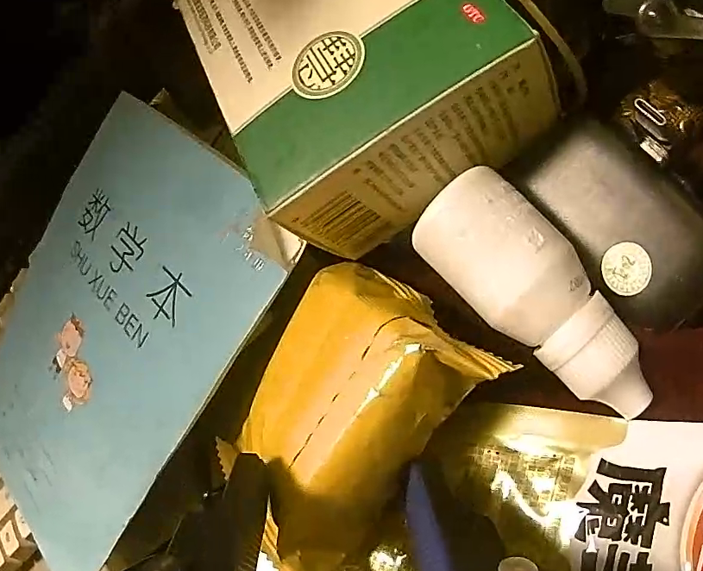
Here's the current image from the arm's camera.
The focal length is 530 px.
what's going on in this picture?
a cluttered surface seen from above the gripper, with a blue notebook, a green and white box, a yellow wrapped packet, a white dropper bottle, a dark object with a round sticker and a gold and white pouch.
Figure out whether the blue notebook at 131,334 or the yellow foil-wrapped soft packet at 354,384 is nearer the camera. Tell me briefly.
The yellow foil-wrapped soft packet, it seems.
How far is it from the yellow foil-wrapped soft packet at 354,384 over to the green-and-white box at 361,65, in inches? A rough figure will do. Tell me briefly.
Close to 3 in.
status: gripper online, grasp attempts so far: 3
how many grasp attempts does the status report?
3 attempts
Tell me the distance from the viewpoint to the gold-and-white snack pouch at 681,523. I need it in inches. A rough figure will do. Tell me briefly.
Its depth is about 3 in.
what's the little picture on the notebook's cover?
two cartoon children
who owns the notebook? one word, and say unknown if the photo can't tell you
unknown
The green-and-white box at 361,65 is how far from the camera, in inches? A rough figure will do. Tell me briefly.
Approximately 4 in.
